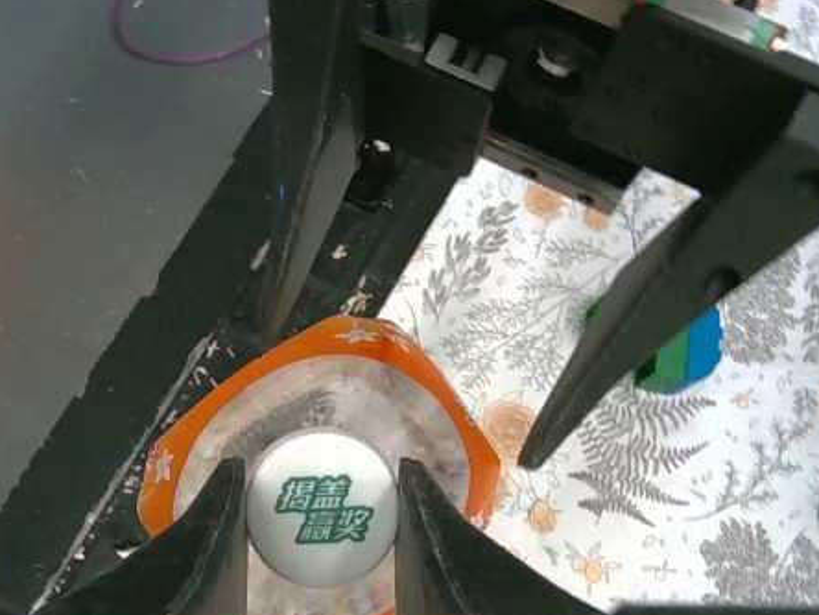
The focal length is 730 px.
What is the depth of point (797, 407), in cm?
48.1
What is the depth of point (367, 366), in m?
0.183
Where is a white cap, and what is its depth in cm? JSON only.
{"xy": [321, 495], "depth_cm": 13.5}
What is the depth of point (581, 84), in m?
0.196
